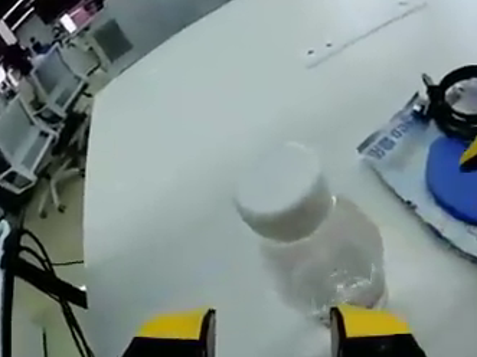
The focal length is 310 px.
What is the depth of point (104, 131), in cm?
62.8
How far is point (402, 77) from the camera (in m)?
0.35
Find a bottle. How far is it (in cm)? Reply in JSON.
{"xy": [322, 248], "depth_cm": 10.8}
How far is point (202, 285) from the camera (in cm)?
29.1
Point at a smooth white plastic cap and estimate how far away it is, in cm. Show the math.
Position in the image: (283, 200)
Edges: (253, 228), (319, 163)
Size in pixels = √((319 - 253)² + (228 - 163)²) = 93 px
Real size ≈ 2.9 cm
Distance = focal length · real size / size in pixels = 310 · 2.9 / 93 = 9.7 cm
